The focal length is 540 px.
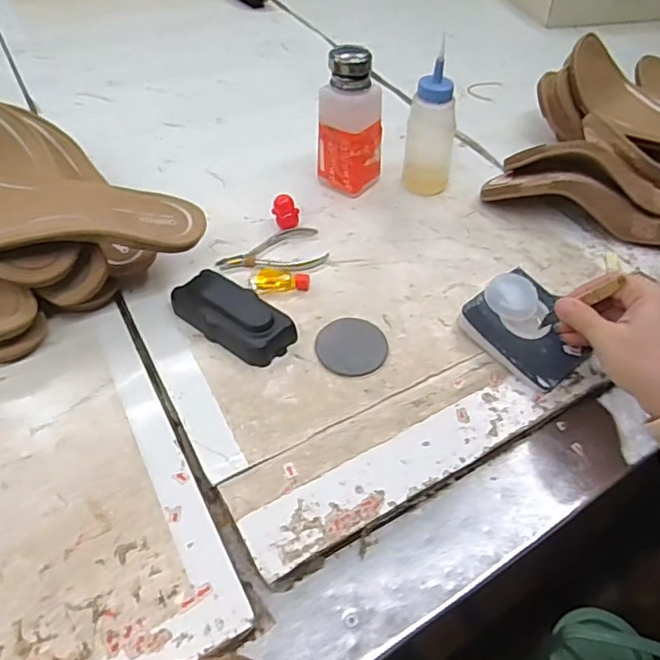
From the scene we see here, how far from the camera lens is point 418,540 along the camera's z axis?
1.182 feet

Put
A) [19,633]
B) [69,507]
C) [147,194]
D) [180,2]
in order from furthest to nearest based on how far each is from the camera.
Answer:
[180,2] > [147,194] > [69,507] > [19,633]

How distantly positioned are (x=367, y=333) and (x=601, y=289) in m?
0.186

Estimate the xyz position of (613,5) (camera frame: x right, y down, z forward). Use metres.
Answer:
(0.506, -0.579, 0.936)

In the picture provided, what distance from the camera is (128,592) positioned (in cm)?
33.0

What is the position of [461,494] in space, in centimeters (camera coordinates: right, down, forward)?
(9.4, 11.7, 38.0)

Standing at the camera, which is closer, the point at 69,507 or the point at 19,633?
the point at 19,633

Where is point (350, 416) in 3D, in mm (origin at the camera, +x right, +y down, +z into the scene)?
(16, 64, 404)

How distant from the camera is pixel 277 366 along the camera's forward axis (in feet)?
1.437

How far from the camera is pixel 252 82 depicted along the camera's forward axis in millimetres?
765

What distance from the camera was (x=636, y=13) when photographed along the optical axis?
0.947m

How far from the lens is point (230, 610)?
12.75 inches

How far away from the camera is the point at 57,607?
0.325 metres

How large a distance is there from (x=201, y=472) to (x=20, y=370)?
0.568 feet

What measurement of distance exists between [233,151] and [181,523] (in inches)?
17.33

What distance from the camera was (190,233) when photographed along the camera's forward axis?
1.491 ft

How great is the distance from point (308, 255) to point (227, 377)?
0.514ft

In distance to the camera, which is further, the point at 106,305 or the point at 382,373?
the point at 106,305

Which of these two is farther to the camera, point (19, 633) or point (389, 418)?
point (389, 418)

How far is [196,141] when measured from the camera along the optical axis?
660 mm

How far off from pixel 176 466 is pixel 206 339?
0.113m

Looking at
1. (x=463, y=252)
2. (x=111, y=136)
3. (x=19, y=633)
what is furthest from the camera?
(x=111, y=136)

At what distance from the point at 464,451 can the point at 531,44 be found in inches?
29.53
